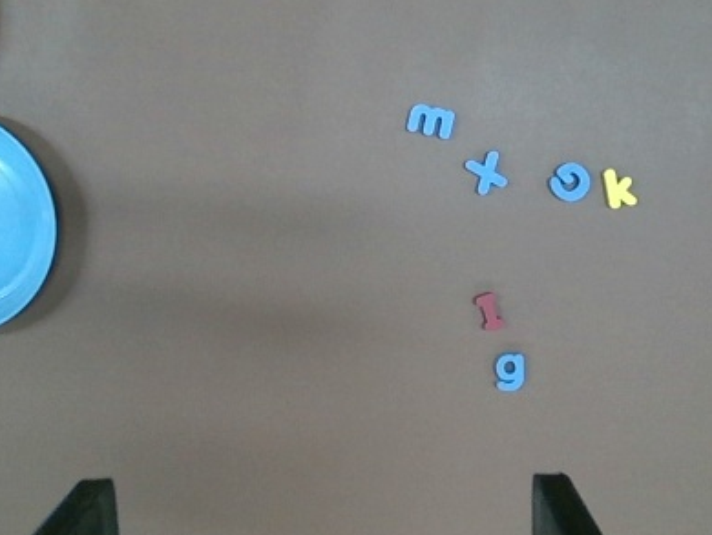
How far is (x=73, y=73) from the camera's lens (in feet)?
1.987

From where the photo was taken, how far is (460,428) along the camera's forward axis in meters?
0.632

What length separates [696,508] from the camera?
2.064ft

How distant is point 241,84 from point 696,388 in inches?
18.57

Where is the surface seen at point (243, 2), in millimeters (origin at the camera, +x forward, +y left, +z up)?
(584, 94, 223)

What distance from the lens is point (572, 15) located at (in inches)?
22.27

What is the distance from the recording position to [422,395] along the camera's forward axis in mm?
630

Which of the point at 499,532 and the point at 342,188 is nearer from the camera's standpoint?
the point at 342,188

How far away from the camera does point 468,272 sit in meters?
0.608

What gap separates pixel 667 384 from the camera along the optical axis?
0.612m

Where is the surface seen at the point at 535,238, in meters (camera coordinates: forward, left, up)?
(0.599, -0.153, 0.025)

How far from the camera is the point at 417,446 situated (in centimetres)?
63.8

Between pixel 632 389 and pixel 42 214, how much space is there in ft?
1.752

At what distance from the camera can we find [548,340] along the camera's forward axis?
613 millimetres

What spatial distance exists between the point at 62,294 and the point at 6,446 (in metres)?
0.157

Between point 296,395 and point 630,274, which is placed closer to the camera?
point 630,274

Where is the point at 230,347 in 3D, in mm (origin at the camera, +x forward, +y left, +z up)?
(636, 111, -71)

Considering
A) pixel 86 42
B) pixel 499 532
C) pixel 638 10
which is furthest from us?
pixel 499 532

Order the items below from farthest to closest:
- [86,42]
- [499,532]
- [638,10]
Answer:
[499,532] > [86,42] > [638,10]

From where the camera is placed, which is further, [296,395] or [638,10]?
[296,395]

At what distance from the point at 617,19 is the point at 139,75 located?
405mm

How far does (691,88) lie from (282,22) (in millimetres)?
345

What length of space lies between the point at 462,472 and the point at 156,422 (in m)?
0.281
